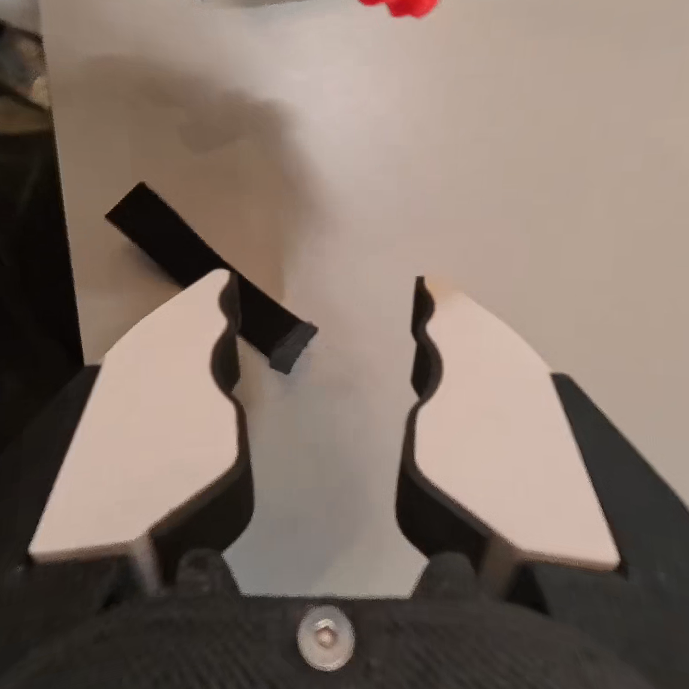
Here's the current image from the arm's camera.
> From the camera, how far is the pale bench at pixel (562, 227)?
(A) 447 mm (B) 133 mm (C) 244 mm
C
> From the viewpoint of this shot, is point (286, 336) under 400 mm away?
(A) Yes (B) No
A
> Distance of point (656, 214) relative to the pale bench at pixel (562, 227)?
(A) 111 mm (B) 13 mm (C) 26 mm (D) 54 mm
D
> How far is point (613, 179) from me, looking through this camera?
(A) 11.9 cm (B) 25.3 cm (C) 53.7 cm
B
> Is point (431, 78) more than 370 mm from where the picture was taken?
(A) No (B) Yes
A
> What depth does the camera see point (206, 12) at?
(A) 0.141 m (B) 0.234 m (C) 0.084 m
B
